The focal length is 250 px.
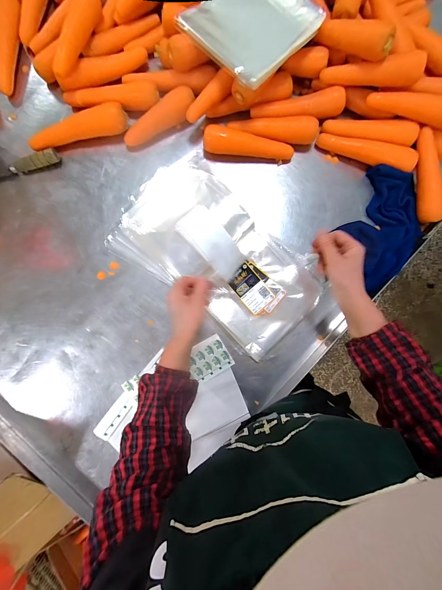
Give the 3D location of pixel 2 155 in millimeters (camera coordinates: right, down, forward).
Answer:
(-453, -289, 528)

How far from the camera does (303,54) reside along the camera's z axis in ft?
1.685

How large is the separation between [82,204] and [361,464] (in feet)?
2.067

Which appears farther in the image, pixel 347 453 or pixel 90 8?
pixel 90 8

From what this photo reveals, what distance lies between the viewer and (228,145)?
533mm

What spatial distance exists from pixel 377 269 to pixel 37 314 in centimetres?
69.0

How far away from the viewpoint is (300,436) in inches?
12.11

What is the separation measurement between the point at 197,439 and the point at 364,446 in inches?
12.95

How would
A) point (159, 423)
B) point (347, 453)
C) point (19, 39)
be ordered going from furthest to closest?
point (19, 39)
point (159, 423)
point (347, 453)

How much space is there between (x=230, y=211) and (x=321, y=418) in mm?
388

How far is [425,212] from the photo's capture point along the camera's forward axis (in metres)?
0.535

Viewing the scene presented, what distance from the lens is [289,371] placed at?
53.7cm

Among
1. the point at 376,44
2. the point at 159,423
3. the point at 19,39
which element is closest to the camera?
the point at 159,423

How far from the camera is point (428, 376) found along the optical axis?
34.4 cm

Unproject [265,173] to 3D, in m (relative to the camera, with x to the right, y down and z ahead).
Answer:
(0.097, -0.263, 0.552)

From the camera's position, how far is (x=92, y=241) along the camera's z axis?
1.765ft

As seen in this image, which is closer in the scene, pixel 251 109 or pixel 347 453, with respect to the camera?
pixel 347 453

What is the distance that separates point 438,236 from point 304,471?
198.5 centimetres

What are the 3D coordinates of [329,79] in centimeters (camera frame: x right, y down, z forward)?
(22.2, -43.9, 52.0)

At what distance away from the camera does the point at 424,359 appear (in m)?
0.344

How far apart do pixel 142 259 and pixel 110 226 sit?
101mm

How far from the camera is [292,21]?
18.78 inches

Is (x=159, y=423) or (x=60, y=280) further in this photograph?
(x=60, y=280)
